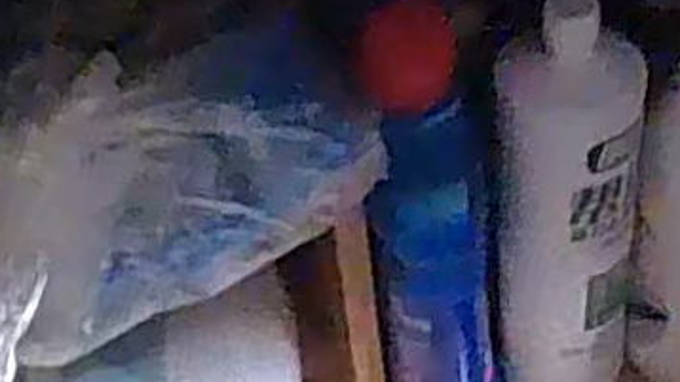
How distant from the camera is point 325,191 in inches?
20.34

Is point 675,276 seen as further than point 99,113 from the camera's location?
Yes

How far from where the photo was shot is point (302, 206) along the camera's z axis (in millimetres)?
516

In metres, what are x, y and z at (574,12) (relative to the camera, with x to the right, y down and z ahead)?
(0.110, -0.084, 0.561)

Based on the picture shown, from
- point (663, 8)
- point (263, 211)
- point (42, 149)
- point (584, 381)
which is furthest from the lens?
point (584, 381)

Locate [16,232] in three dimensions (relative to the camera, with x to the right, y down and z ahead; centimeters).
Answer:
(-11.7, 1.5, 44.7)

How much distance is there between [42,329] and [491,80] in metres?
0.236

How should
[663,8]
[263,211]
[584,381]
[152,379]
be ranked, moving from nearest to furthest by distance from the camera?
[263,211] < [663,8] < [152,379] < [584,381]

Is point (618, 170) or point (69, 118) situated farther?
point (618, 170)

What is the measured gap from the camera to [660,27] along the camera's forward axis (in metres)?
0.572

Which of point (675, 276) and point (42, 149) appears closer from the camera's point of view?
point (42, 149)

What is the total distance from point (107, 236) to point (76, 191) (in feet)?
0.097

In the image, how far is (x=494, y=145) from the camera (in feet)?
1.904

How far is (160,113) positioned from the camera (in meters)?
0.475

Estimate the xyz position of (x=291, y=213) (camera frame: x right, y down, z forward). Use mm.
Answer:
(-20, 10, 515)

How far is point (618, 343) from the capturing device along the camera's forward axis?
0.702 meters

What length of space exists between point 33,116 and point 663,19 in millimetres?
297

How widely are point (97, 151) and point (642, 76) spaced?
26.8 cm

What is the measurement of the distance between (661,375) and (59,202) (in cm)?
39.5

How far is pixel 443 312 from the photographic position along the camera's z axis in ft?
2.073

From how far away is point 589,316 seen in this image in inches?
26.08

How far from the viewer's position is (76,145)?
45.7 centimetres
